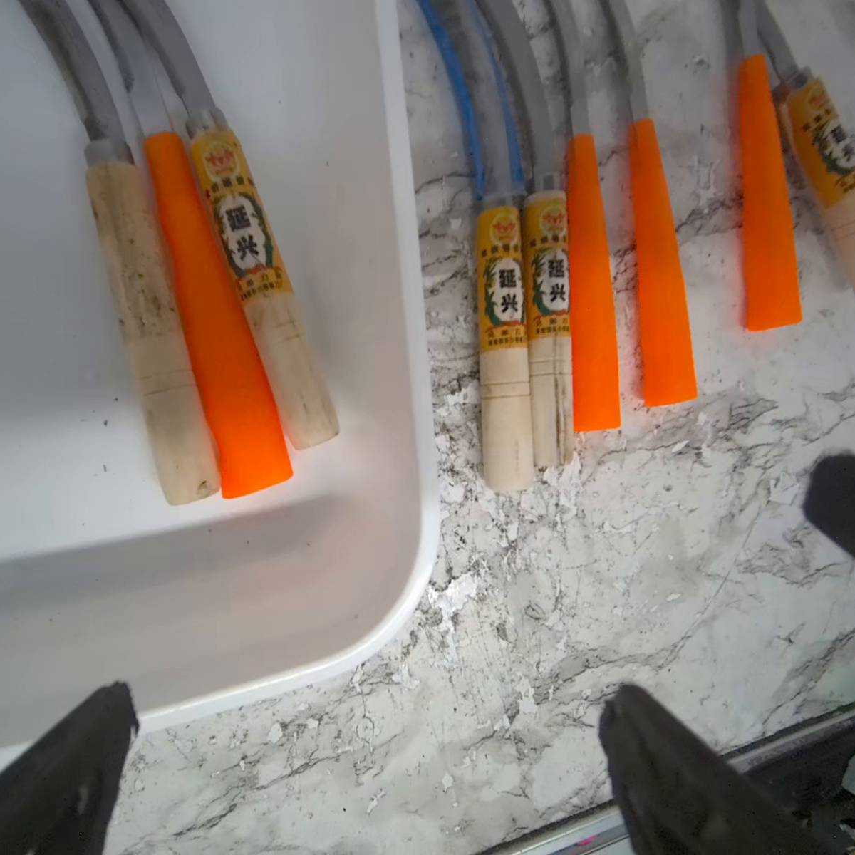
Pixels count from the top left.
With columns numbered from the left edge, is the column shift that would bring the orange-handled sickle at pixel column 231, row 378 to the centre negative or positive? positive
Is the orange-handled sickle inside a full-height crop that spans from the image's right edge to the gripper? no
